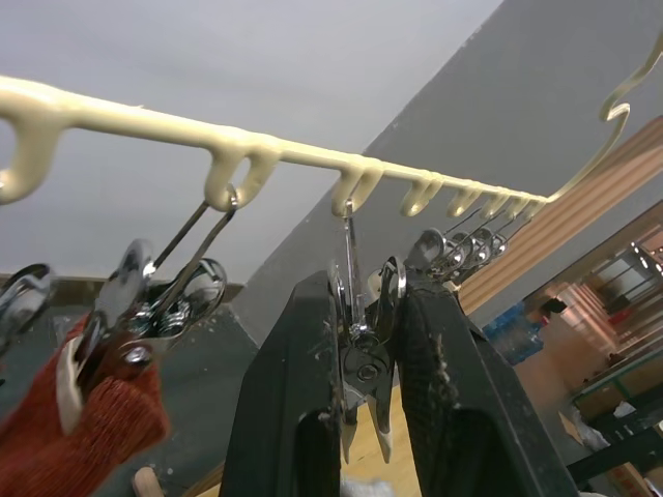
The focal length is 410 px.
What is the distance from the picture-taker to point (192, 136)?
0.070 m

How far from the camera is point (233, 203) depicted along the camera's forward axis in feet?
0.298

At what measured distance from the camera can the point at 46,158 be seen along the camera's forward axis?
2.51 inches

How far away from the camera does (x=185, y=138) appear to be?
0.070 meters

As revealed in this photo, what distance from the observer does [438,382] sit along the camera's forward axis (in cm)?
6.4

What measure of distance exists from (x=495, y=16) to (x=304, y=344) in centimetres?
104.9

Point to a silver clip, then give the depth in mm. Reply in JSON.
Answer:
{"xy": [363, 362], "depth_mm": 92}

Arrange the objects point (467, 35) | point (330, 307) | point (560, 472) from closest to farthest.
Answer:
1. point (560, 472)
2. point (330, 307)
3. point (467, 35)

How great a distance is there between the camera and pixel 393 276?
9.1 centimetres

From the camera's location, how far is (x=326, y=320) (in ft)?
0.243

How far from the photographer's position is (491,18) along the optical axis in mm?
901

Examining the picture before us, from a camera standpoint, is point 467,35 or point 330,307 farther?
point 467,35

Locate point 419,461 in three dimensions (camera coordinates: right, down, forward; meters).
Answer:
(0.016, 0.039, 0.073)

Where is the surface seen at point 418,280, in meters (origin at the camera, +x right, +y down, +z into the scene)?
(0.020, 0.008, 0.091)

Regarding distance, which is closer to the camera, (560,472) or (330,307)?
(560,472)

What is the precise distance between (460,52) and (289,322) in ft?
3.334
